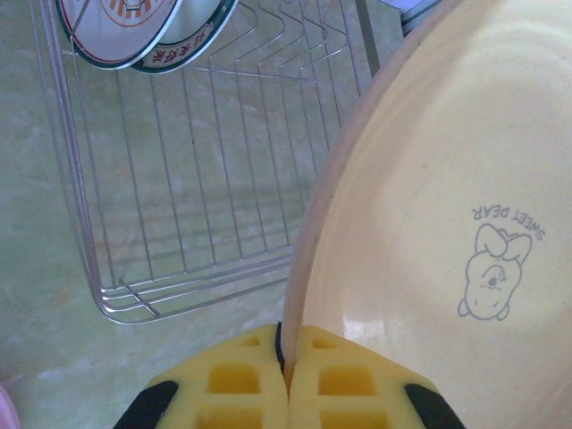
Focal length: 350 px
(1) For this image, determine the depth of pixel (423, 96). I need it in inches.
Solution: about 3.9 inches
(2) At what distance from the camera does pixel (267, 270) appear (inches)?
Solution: about 15.6 inches
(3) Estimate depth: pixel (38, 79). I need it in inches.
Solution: about 11.3 inches
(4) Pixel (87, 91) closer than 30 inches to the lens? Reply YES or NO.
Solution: YES
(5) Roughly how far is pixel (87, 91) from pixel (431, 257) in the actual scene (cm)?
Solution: about 31.7 centimeters
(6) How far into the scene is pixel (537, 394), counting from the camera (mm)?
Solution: about 155 millimeters
